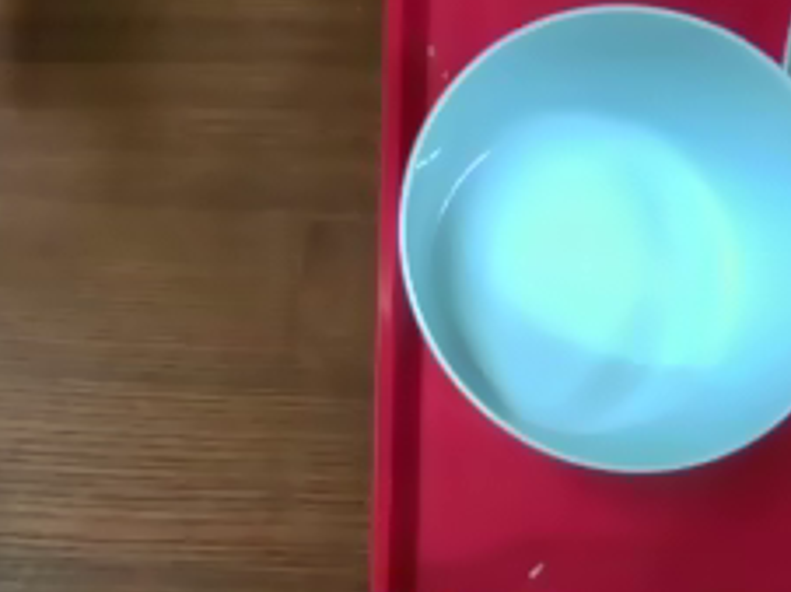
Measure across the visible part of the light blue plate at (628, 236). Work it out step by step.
Real span ≈ 12.0 cm
Edges: (539, 21), (713, 457)
Span in pixels = √((713 − 539)² + (457 − 21)²) = 469 px
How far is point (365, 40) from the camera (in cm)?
33.4
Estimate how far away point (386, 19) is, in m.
0.323
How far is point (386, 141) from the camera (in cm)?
32.4
